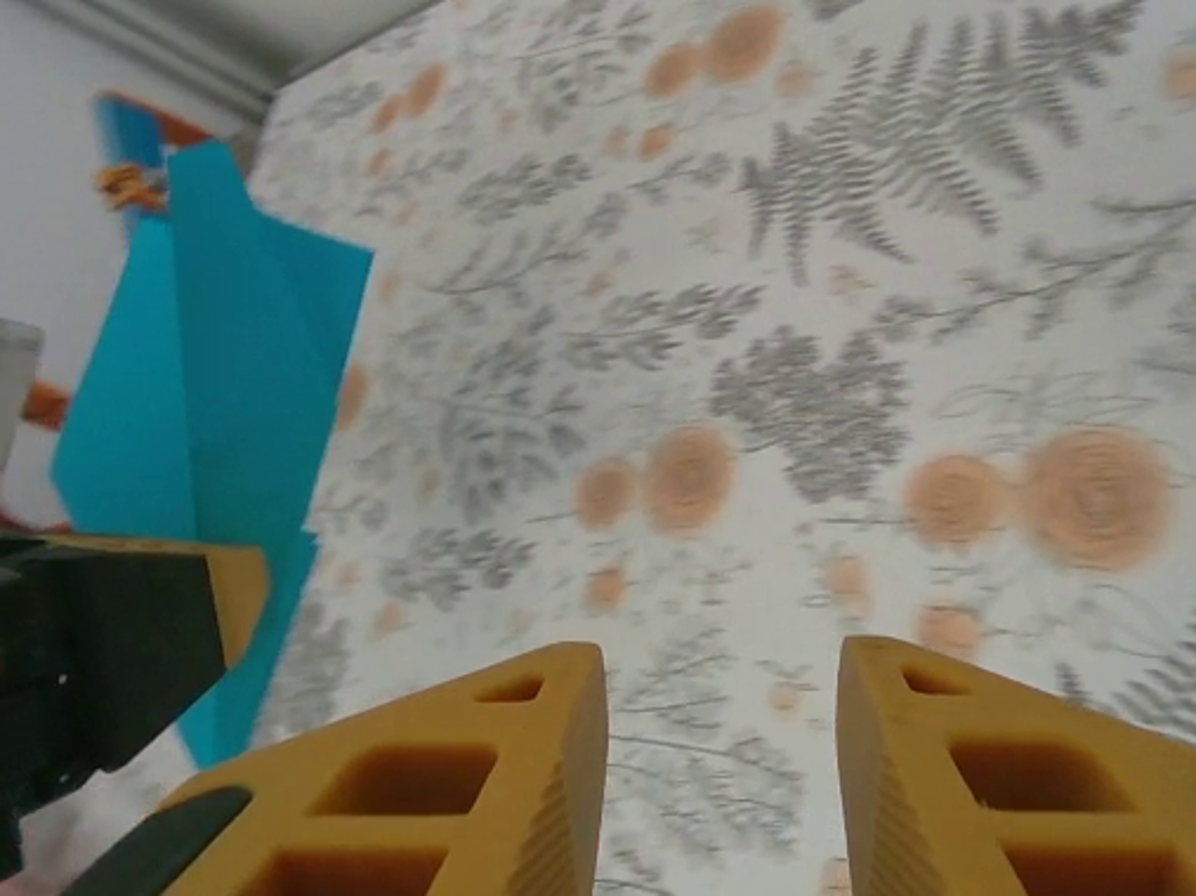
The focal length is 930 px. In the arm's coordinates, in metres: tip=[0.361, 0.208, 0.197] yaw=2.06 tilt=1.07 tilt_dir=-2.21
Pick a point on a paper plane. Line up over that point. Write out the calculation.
Paper plane: pixel (220, 376)
Spot straight below the gripper: (1190, 752)
Error right in the picture: about -0.229 m
Error up in the picture: about 0.112 m
Picture right, in the arm's axes = (cos(yaw), sin(yaw)) = (cos(2.06), sin(2.06)) = (-0.470, 0.883)
Picture up, in the arm's axes = (-sin(yaw), cos(yaw)) = (-0.883, -0.470)
Move = error right * picture right + error up * picture up = -0.229 * (-0.470, 0.883) + 0.112 * (-0.883, -0.470) = (0.009, -0.255) m
Target = tip + move = (0.361, 0.208) + (0.009, -0.255) = (0.370, -0.047) m
Length of the move = sqrt(0.009^2 + (-0.255)^2) = 0.255 m
Already lined up (within 0.02 m)? 0.255 >= 0.02, so no
